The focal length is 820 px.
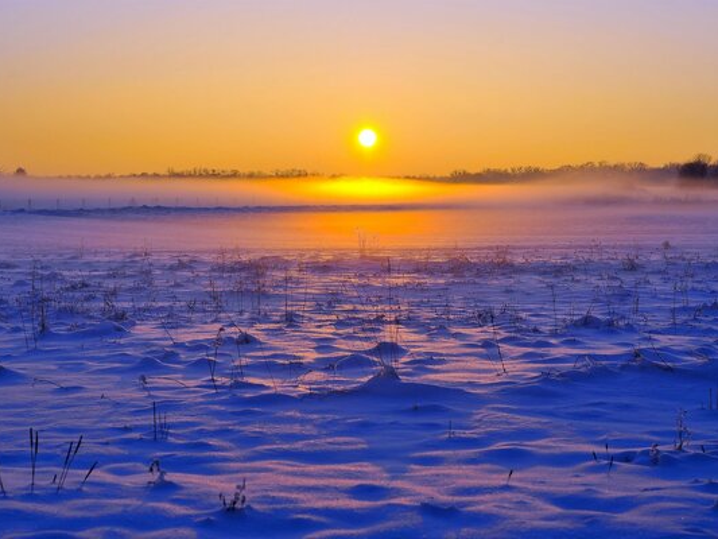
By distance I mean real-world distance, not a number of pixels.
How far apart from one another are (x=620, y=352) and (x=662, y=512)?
4.57 meters

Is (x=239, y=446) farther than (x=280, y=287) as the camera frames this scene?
No

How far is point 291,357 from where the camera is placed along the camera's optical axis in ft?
28.8

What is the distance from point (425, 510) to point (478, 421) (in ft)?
6.28

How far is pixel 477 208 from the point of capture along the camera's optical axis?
7188 cm

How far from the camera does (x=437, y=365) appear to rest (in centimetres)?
828

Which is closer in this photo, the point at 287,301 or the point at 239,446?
the point at 239,446

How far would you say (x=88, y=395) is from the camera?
712cm

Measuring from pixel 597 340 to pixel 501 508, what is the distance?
561 centimetres

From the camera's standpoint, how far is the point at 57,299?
13525mm

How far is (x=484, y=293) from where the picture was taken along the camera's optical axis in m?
14.8

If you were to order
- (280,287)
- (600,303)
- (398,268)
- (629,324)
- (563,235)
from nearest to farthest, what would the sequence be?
(629,324) → (600,303) → (280,287) → (398,268) → (563,235)

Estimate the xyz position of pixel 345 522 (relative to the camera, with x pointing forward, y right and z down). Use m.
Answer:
(4.33, -0.07, 1.33)

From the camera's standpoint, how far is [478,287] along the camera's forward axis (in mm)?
15639

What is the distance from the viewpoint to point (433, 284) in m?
16.2

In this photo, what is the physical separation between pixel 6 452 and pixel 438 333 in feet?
19.1

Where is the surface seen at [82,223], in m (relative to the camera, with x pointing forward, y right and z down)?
(48.38, -16.11, -2.71)

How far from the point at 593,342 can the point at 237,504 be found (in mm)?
6061

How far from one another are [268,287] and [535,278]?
18.8 ft

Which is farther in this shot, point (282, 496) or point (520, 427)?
point (520, 427)

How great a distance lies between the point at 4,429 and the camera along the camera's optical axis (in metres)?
6.09

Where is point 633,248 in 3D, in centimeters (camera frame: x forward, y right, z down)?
(2739, 920, -70)

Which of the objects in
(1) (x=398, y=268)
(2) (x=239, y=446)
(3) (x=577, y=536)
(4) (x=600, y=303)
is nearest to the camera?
(3) (x=577, y=536)
